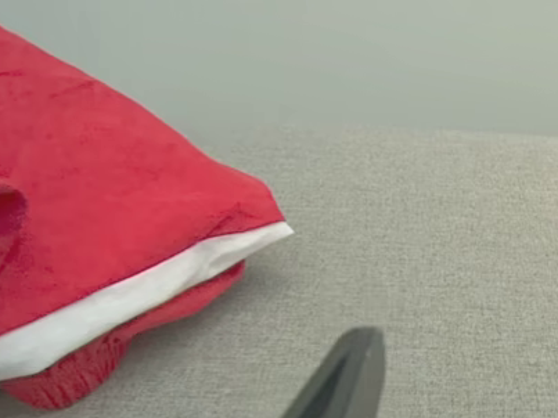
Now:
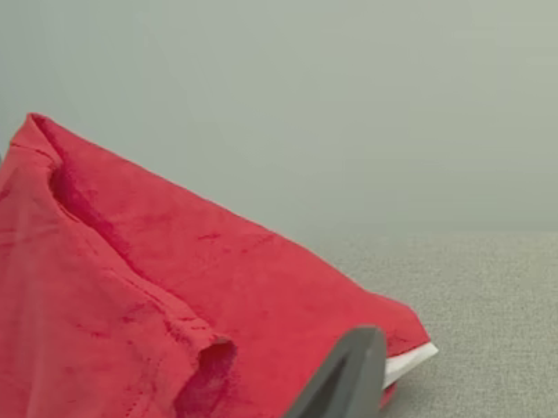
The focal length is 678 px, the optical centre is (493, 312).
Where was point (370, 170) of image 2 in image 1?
[262, 57]
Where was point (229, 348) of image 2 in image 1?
[16, 200]
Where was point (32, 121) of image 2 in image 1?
out of view
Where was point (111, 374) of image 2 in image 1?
out of view
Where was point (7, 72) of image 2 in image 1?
out of view
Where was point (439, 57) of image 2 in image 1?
out of view
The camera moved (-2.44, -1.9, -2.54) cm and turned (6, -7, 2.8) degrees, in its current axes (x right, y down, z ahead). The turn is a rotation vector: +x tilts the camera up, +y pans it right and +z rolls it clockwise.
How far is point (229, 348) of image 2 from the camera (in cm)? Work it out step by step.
Match in image 1: (16, 200)
Lens distortion: too large to triangulate
Estimated depth ≈ 25.3 cm
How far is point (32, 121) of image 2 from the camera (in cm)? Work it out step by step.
Match in image 1: out of view, so can't triangulate
Estimated depth ≈ 26.5 cm
